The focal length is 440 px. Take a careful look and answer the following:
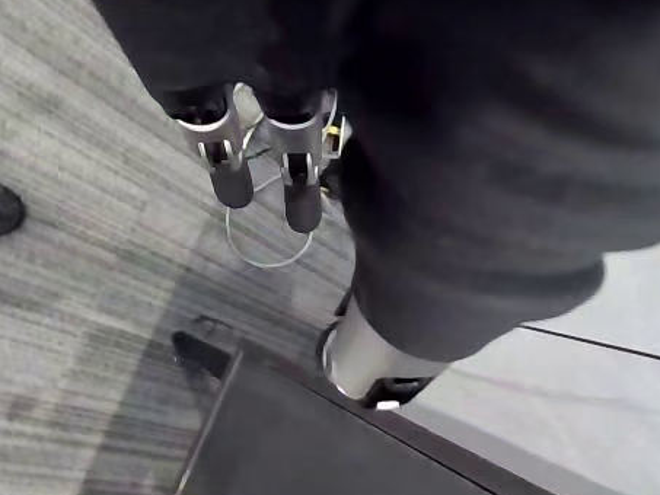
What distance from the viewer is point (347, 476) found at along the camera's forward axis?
1.049 feet

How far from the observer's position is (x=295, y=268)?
80.8cm

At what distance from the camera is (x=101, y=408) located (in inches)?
25.38

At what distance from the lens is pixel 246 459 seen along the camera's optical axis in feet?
1.325

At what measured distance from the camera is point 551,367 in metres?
0.664

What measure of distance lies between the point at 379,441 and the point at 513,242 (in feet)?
0.942

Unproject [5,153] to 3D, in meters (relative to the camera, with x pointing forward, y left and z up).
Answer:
(0.564, 0.389, 0.110)

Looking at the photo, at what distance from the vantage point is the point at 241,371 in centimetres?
47.5

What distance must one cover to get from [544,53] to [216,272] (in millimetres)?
713

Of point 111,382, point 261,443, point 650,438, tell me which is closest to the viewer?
point 261,443

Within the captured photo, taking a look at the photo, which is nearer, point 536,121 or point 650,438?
point 536,121

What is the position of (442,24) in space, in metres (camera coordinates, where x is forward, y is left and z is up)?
(0.053, -0.013, 0.026)

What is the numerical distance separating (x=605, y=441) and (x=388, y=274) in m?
0.668

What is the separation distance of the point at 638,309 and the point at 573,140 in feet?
2.355

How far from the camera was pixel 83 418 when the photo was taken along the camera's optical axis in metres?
0.633

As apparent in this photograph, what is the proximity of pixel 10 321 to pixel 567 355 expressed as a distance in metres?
0.784

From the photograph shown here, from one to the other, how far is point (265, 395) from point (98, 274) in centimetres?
34.6

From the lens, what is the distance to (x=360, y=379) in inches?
6.07

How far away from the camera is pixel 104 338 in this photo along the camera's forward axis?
0.642 meters

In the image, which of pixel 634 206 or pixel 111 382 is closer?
pixel 634 206

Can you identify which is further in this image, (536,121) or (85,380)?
(85,380)

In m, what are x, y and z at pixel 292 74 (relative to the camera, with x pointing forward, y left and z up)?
(0.083, 0.007, 0.031)

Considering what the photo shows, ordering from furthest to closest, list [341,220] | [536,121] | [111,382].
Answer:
[341,220]
[111,382]
[536,121]
